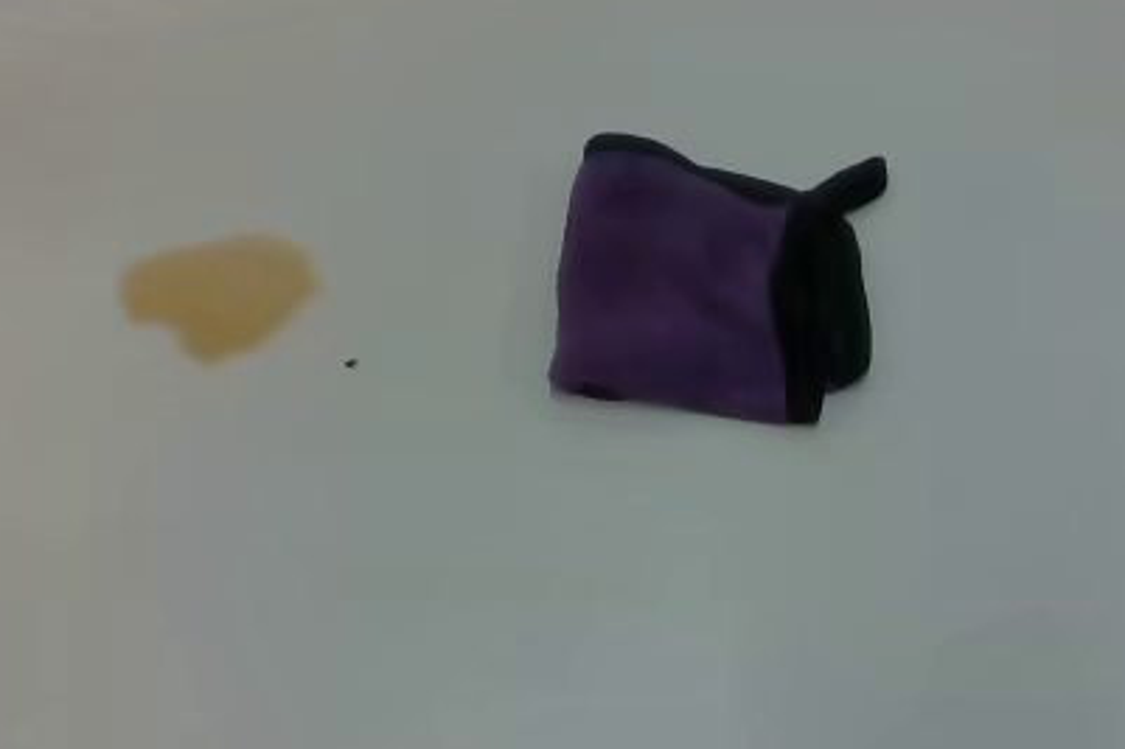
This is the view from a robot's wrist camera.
Let me know the depth of the stain near 225,295. Give it in metres. Format: JSON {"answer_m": 0.614}
The stain near 225,295 less wide than 0.11m? Format: JSON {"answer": true}
